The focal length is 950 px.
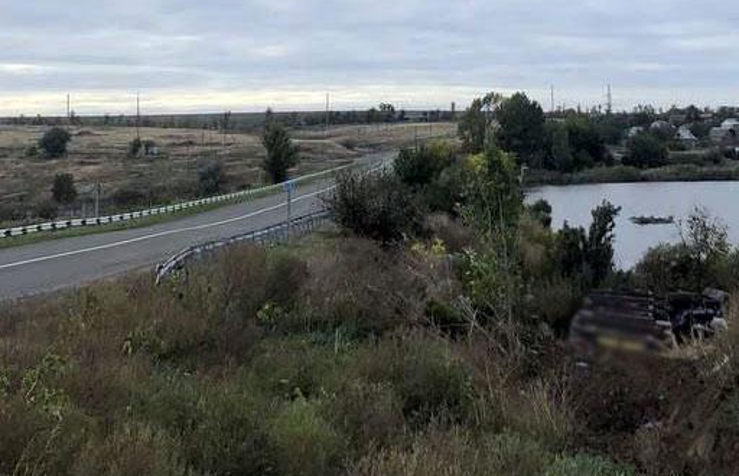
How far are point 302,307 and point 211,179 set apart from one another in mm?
50797

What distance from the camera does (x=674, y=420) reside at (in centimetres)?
1043

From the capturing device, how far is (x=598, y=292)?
57.9ft

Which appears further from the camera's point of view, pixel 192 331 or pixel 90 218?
pixel 90 218

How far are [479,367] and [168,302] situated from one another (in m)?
4.33

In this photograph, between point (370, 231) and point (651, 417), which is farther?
point (370, 231)

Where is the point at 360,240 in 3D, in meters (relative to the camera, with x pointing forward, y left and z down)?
(23.76, 0.20, 0.05)

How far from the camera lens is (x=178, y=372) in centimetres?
1091

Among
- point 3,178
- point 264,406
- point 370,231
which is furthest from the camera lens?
point 3,178

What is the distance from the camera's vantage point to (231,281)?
1598 cm

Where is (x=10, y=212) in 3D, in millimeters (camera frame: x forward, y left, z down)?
(57861, 20312, -1468)

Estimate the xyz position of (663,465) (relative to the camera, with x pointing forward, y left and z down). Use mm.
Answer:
(9222, -2911, 2266)

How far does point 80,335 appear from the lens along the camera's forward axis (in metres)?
11.3

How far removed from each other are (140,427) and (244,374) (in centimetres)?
397

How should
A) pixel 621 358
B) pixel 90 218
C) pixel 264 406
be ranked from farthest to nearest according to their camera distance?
1. pixel 90 218
2. pixel 621 358
3. pixel 264 406

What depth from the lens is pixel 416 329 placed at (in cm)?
1434

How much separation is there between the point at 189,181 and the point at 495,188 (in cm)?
5798

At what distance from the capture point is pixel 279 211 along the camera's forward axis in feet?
140

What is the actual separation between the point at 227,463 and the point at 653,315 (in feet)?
28.9

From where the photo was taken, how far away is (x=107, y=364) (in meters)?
9.75

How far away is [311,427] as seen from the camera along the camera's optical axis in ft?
28.8

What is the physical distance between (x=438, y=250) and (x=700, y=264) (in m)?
9.52

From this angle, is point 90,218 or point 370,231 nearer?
point 370,231
